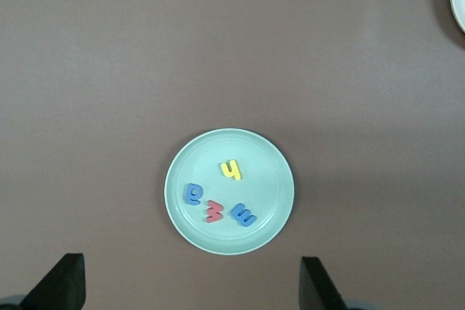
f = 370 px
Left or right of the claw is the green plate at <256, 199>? Hmm, right.
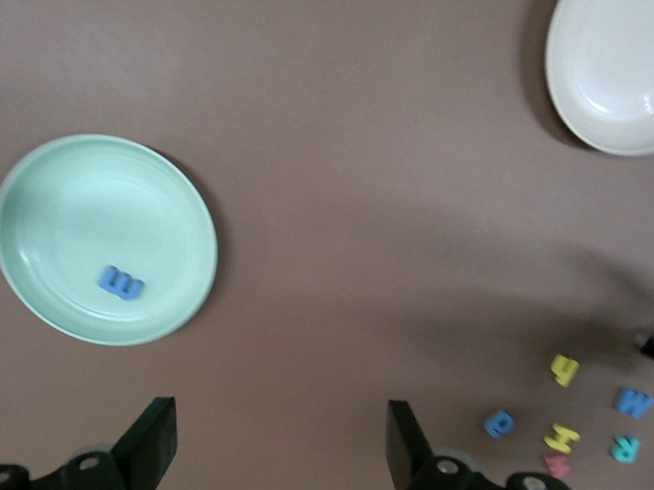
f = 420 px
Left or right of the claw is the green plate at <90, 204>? Hmm, left.
